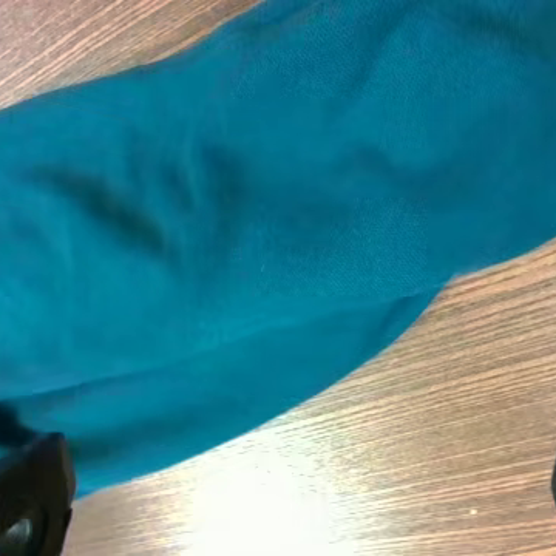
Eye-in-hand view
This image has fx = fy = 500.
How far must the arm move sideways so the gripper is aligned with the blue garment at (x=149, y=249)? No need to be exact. 3 inches left
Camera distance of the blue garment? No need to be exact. roughly 9 inches
